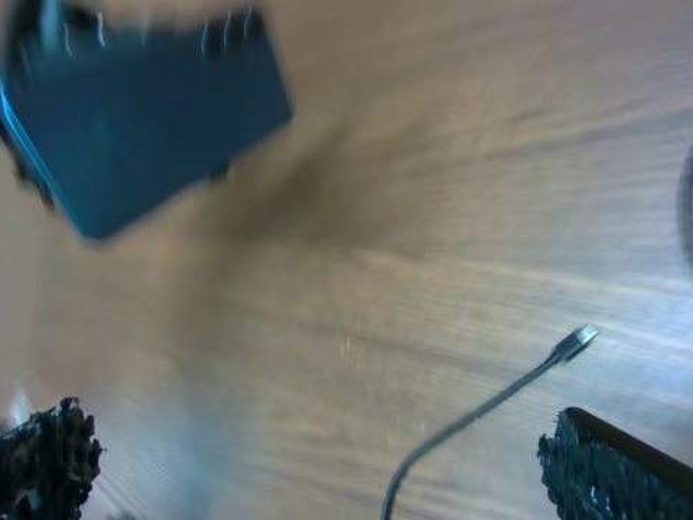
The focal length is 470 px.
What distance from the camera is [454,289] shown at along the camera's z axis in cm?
37.3

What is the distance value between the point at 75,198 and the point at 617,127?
1.092 ft

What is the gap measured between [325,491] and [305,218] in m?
0.259

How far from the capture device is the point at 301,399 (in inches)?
17.44

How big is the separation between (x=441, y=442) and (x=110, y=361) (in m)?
0.526

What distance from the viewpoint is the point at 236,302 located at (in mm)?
527

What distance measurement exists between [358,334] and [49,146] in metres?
0.291

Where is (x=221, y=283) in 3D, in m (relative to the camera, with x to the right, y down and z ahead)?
(-0.148, 0.028, 0.550)

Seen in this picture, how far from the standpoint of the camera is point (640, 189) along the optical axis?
12.17 inches

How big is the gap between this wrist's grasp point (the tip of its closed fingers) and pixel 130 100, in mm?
182

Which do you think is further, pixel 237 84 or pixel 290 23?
pixel 290 23

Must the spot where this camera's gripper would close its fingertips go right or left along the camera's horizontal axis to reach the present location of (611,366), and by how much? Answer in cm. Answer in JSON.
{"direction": "right", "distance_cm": 17.0}

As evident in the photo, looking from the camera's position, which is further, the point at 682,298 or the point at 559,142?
the point at 559,142

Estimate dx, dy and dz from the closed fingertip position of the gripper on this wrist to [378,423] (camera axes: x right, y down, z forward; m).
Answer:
(0.031, 0.101, 0.294)

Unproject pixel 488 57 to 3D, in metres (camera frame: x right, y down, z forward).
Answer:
(0.119, -0.170, 0.395)

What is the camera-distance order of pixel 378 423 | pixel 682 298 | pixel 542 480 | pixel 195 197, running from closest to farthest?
1. pixel 682 298
2. pixel 542 480
3. pixel 378 423
4. pixel 195 197

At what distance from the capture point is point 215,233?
0.575 meters

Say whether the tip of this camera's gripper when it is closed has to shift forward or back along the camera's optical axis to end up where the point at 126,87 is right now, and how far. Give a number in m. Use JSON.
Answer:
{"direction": "forward", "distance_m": 0.111}

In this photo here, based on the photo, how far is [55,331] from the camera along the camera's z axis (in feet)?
2.662

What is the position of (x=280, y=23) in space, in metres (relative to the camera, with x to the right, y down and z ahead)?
(-0.083, -0.297, 0.583)

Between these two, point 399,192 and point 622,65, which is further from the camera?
point 399,192

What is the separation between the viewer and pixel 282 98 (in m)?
0.288

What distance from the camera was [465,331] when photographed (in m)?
0.360

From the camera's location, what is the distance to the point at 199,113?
0.241 metres

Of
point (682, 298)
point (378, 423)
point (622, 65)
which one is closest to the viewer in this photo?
point (682, 298)

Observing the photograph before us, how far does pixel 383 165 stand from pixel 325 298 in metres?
0.137

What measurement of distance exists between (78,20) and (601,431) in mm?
391
